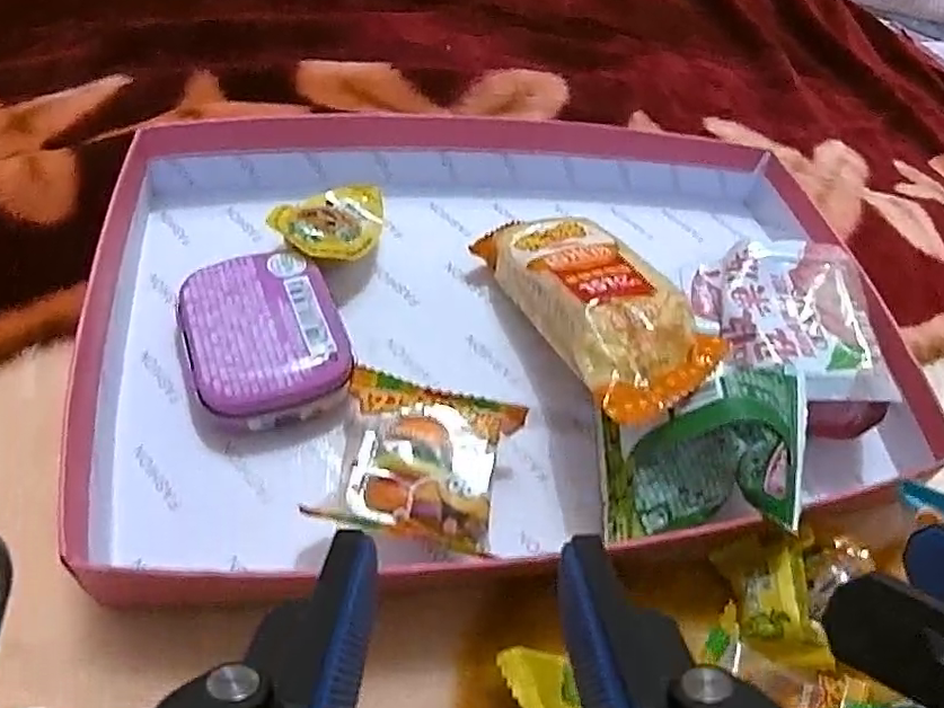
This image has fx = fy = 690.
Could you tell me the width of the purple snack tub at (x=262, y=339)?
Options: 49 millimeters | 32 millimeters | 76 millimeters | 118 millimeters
49 millimeters
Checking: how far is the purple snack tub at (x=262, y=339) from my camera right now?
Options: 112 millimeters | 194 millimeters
194 millimeters
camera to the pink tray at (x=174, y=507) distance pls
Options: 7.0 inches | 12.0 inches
7.0 inches
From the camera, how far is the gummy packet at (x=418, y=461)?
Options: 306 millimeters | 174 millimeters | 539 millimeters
174 millimeters
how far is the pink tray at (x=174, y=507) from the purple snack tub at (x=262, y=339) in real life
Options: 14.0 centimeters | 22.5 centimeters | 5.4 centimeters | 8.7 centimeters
5.4 centimeters
